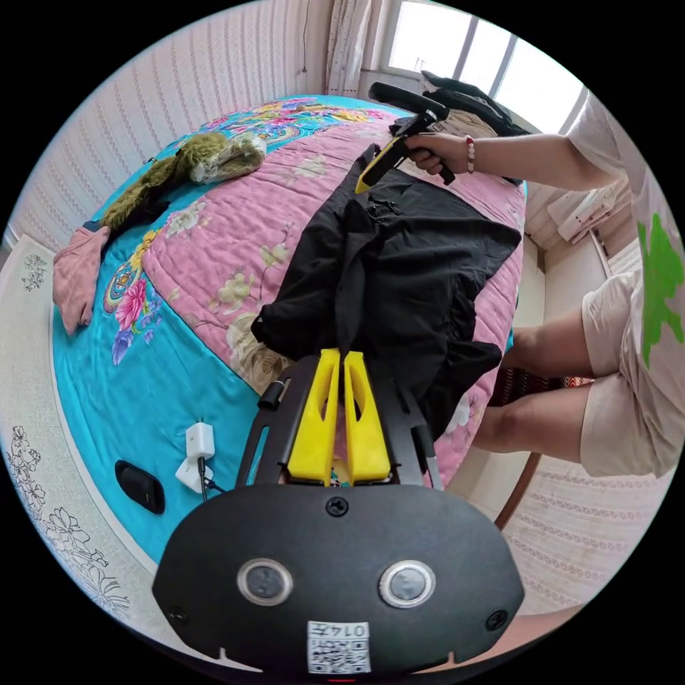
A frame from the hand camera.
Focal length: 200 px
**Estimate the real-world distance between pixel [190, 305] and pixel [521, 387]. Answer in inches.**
The distance is about 33.7 inches.

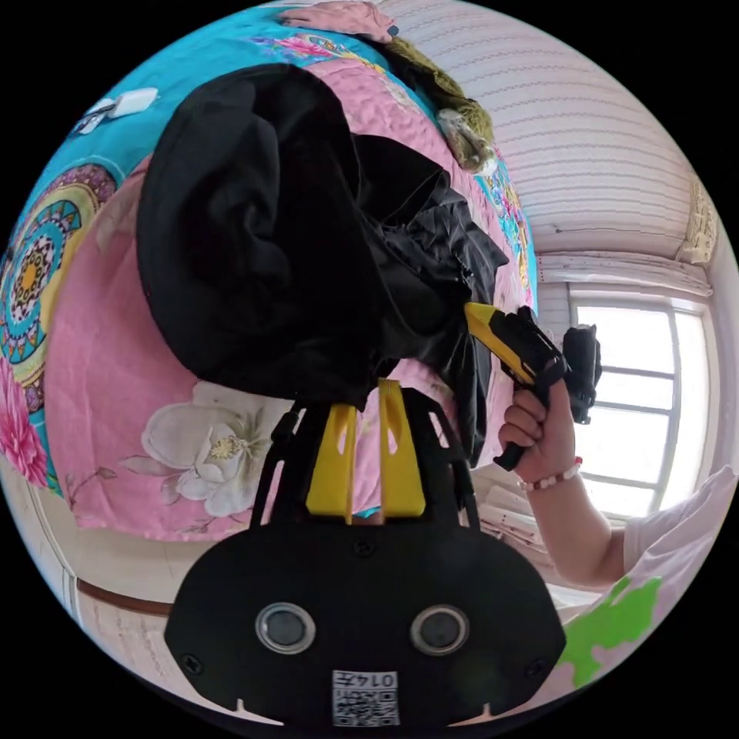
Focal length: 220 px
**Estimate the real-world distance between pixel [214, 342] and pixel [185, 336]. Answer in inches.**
The distance is about 0.7 inches.

